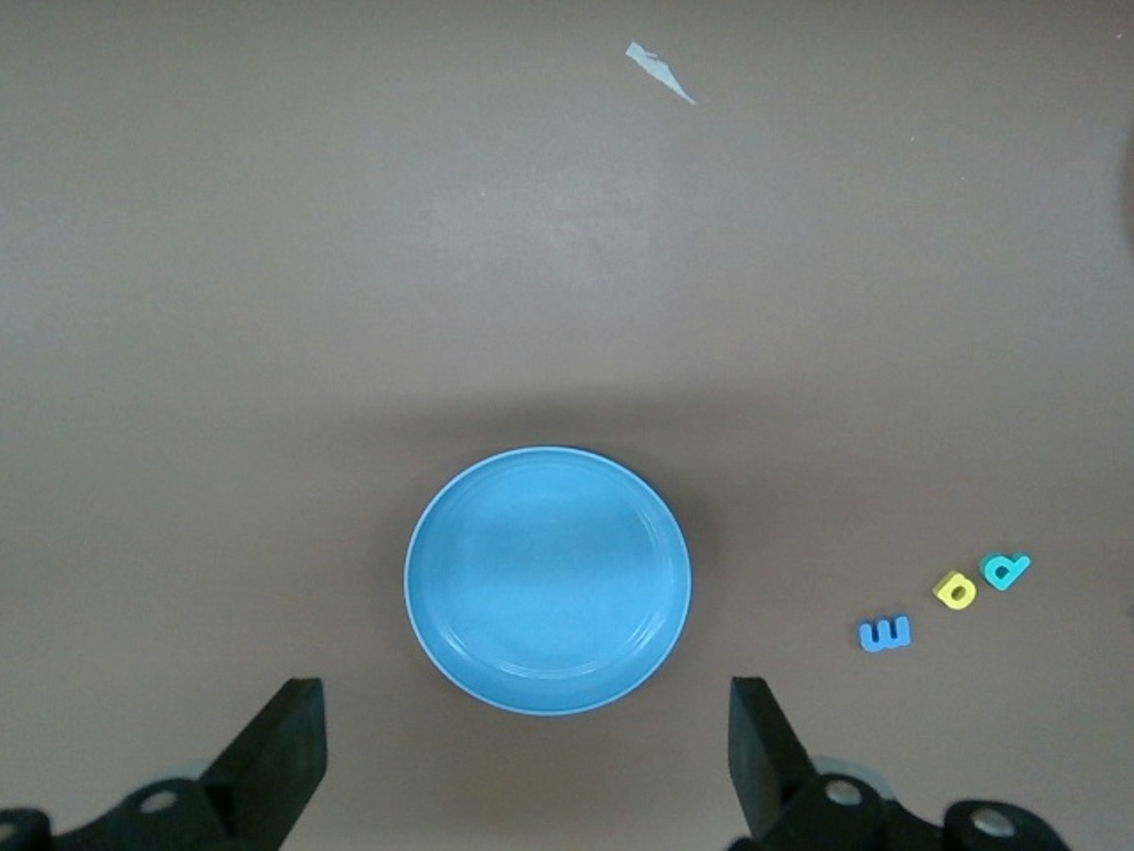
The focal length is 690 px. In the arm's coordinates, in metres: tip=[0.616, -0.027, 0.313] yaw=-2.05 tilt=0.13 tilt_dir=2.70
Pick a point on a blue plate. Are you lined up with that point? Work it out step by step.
Blue plate: at (550, 580)
Spot straight below the gripper: (555, 424)
Offset right in the image ≈ -0.005 m
Offset up in the image ≈ -0.111 m
Image right, in the arm's axes = (cos(yaw), sin(yaw)) = (cos(-2.05), sin(-2.05)) = (-0.461, -0.887)
Image up, in the arm's axes = (-sin(yaw), cos(yaw)) = (0.887, -0.461)
Move = offset right × image right + offset up × image up = -0.005 × (-0.461, -0.887) + (-0.111) × (0.887, -0.461) = (-0.096, 0.056) m
Target = tip + move = (0.616, -0.027) + (-0.096, 0.056) = (0.520, 0.029) m
Distance to move = √((-0.096)² + 0.056²) = 0.111 m
Lined up (within 0.02 m)? 0.111 ≥ 0.02, so no
